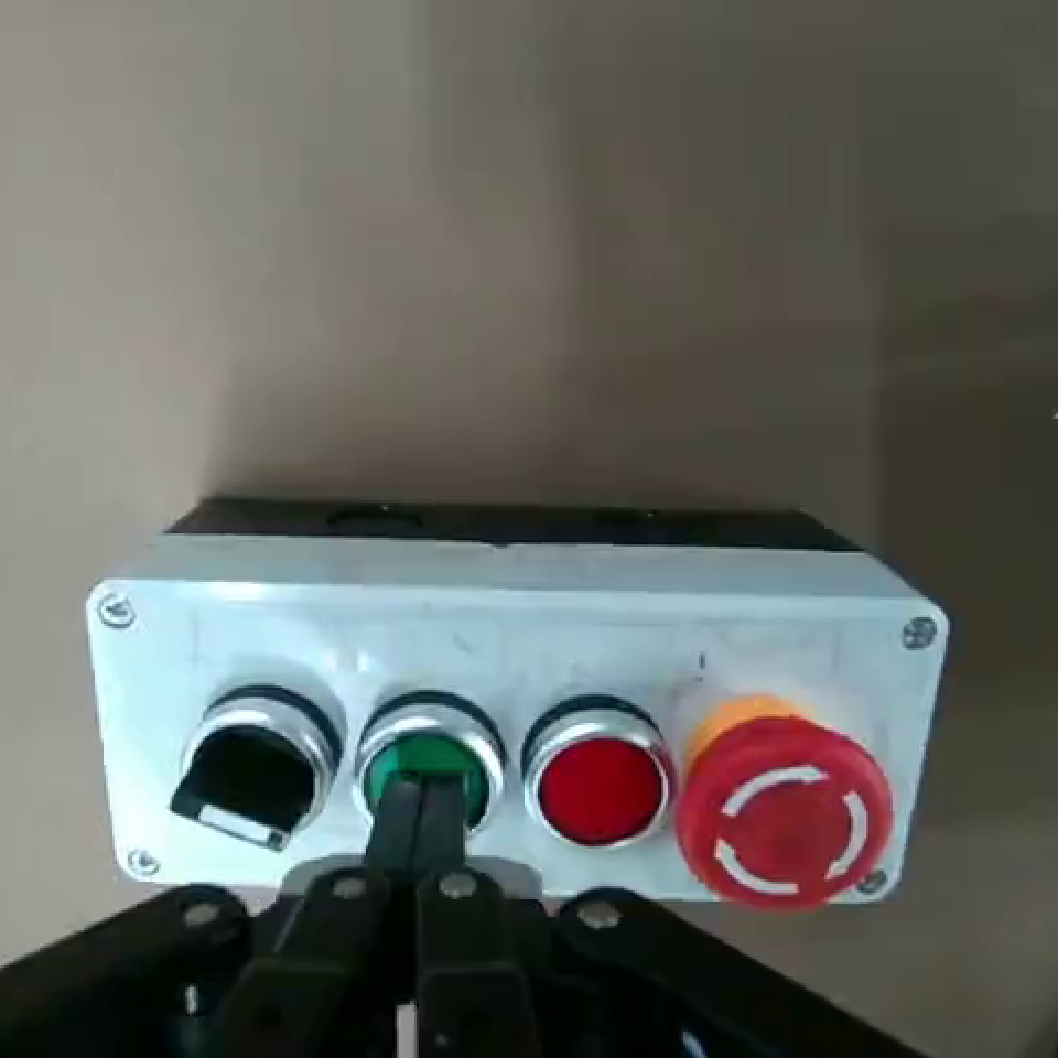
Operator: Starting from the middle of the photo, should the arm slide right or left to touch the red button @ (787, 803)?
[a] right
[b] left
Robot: a
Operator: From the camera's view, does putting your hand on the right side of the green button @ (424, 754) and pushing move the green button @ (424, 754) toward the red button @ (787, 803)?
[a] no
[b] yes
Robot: a
